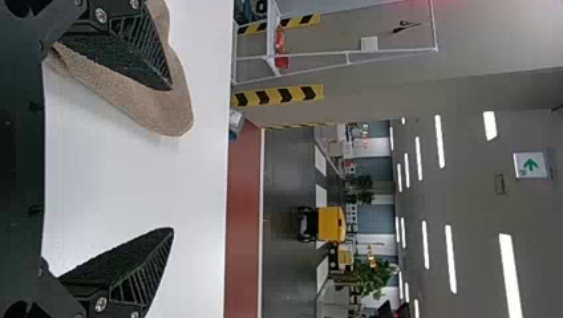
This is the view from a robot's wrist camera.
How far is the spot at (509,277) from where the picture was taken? Its depth is about 3.25 metres.
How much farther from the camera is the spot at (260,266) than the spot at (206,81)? The spot at (260,266) is farther by 2.49 metres.
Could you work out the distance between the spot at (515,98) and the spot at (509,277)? Roughly 2.20 metres in a straight line.
